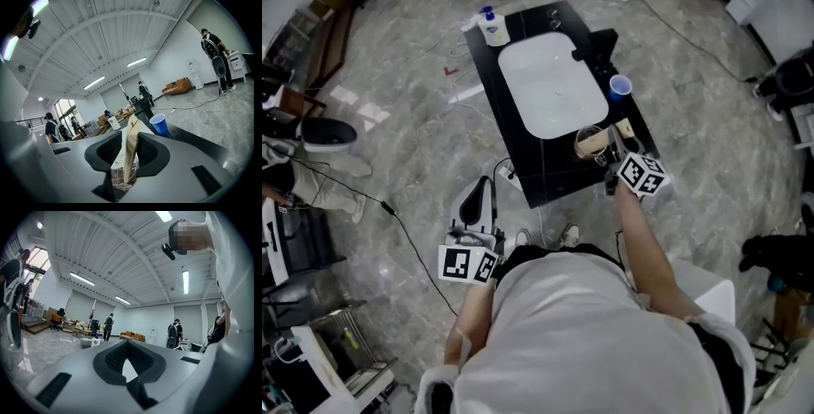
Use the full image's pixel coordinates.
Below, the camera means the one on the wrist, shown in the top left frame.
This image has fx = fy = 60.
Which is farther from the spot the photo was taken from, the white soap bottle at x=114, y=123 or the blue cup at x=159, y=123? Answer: white soap bottle
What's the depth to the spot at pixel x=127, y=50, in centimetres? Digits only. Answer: 211.3
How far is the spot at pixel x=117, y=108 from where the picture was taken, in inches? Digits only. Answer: 180.6
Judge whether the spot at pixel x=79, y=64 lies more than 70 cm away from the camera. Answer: Yep
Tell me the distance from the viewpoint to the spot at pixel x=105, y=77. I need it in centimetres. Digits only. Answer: 341.6
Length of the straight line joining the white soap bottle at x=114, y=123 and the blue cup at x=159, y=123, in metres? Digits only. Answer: 0.467
